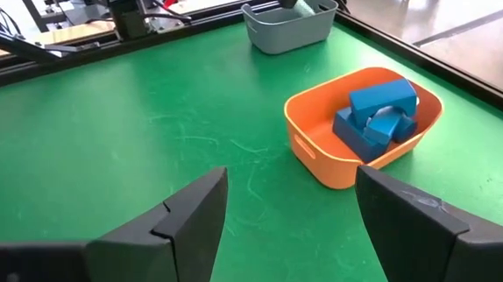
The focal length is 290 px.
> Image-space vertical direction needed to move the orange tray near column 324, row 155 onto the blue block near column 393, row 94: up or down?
up
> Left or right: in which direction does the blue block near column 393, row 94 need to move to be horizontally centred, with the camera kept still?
left
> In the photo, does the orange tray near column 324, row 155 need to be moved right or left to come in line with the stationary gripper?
left
